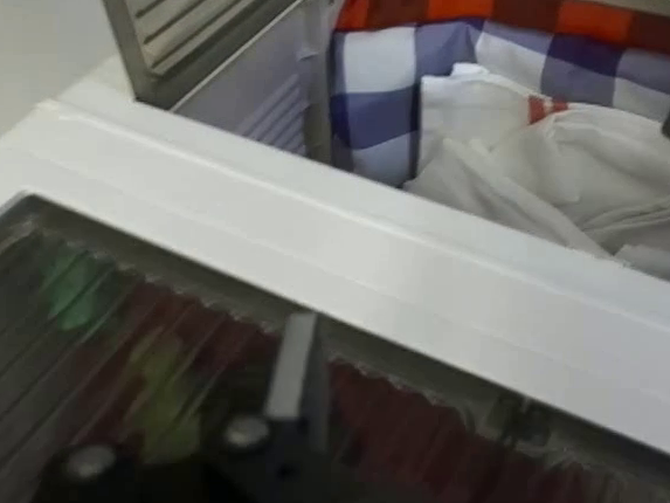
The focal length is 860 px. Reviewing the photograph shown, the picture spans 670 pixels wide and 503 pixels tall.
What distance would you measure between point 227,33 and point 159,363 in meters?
0.171

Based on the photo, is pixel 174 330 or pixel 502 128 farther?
pixel 502 128

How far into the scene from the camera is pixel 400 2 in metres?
0.515

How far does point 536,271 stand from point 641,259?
25.0 cm

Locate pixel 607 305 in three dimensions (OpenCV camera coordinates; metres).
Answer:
(0.087, 0.017, 0.267)

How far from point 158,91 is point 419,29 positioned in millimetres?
210

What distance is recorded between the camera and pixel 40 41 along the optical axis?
101.3 centimetres

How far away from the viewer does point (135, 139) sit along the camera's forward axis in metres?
0.345

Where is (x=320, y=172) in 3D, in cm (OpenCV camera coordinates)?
(-0.5, -2.9, 31.9)

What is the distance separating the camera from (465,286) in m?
0.277

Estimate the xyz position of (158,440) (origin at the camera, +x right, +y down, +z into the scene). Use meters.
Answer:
(-0.052, 0.057, 0.261)

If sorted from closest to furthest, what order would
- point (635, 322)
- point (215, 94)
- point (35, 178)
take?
point (635, 322) → point (35, 178) → point (215, 94)

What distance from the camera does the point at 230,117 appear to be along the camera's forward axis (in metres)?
0.443

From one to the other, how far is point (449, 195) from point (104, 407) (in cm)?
32.1

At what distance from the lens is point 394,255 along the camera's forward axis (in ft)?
0.945

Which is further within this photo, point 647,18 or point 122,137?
point 647,18

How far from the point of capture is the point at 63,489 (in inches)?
4.19

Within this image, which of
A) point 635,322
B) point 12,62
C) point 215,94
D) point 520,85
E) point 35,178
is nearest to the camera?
point 635,322

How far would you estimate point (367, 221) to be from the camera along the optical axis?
0.983 feet

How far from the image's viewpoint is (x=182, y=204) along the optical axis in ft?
1.035

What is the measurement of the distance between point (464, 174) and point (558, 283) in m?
0.268

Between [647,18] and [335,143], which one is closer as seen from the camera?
[647,18]

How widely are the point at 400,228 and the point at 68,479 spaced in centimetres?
19.9
